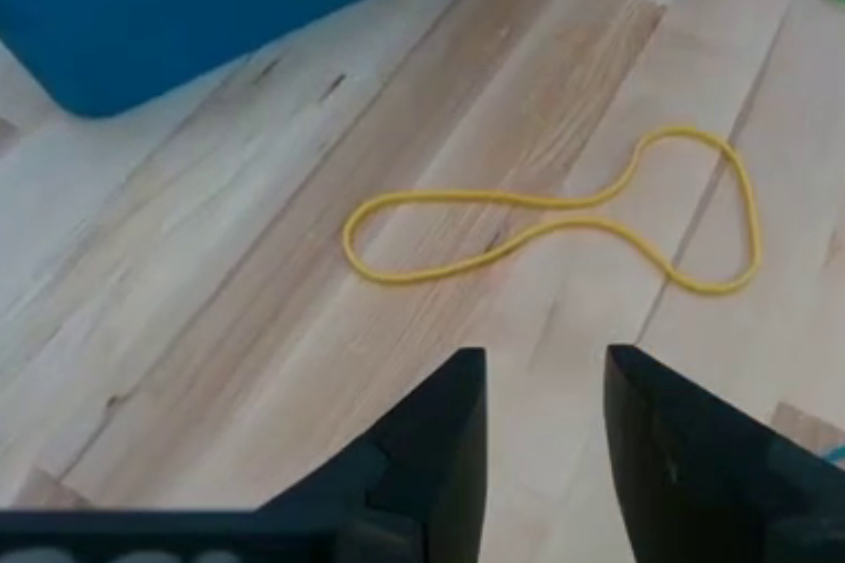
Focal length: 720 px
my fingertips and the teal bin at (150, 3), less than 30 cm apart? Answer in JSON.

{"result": true}

